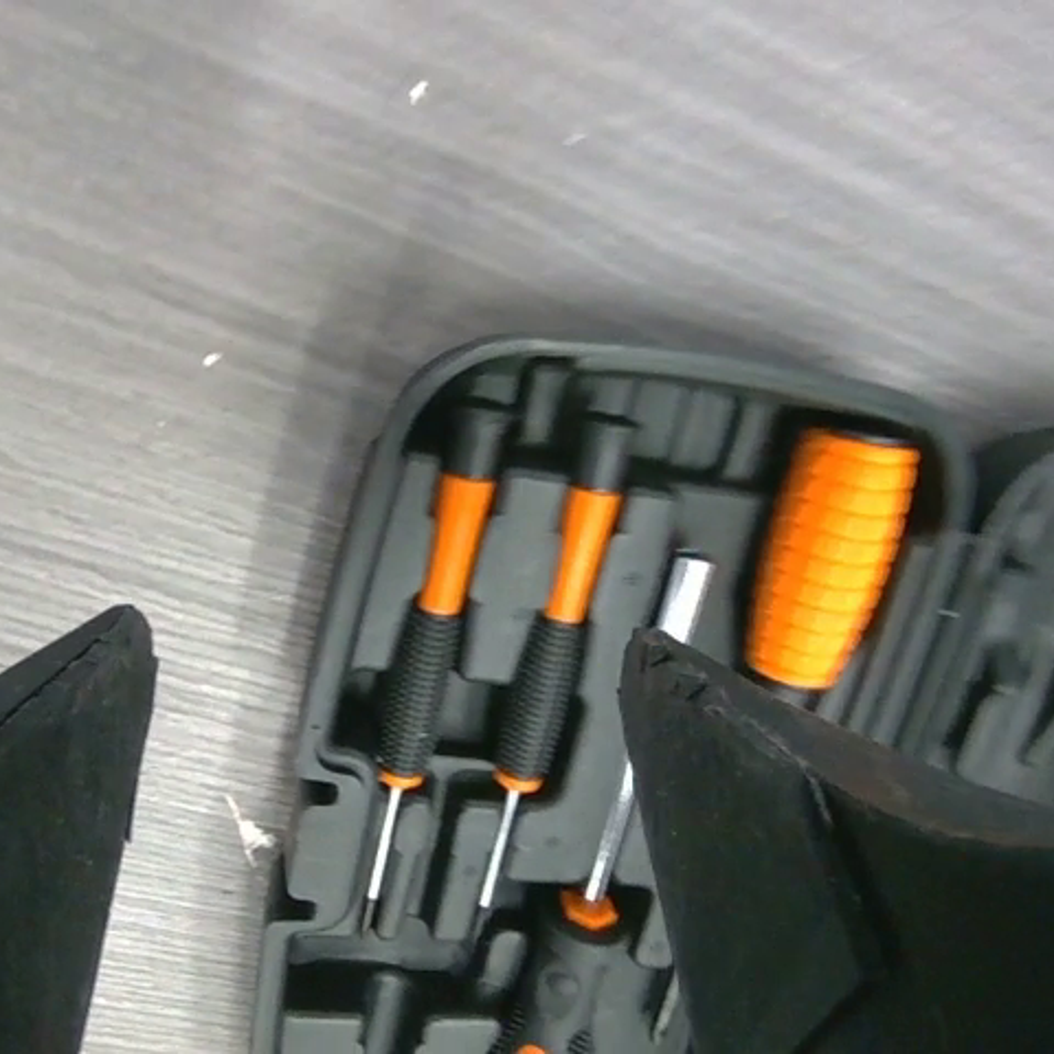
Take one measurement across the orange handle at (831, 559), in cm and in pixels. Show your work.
True size ~ 2.9 cm
Edges: (768, 539), (886, 578)
Size in the image = sqrt((886 - 768)**2 + (578 - 539)**2) = 124 px
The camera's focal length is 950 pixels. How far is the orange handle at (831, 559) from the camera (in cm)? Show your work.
Distance from the camera = focal length * true size / size in the image = 950 * 2.9 / 124 = 22.2 cm
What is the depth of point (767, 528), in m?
0.230
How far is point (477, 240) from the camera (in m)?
0.215
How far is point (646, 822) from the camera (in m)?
0.134
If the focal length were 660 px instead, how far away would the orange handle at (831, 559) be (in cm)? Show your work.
Distance from the camera = focal length * true size / size in the image = 660 * 2.9 / 124 = 15.4 cm
